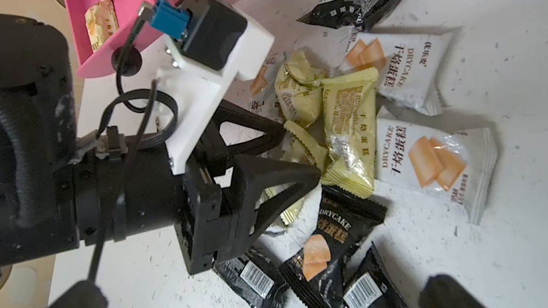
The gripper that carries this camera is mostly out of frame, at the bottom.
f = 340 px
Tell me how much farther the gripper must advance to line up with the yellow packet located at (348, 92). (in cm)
about 16.9 cm
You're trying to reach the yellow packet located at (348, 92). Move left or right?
right
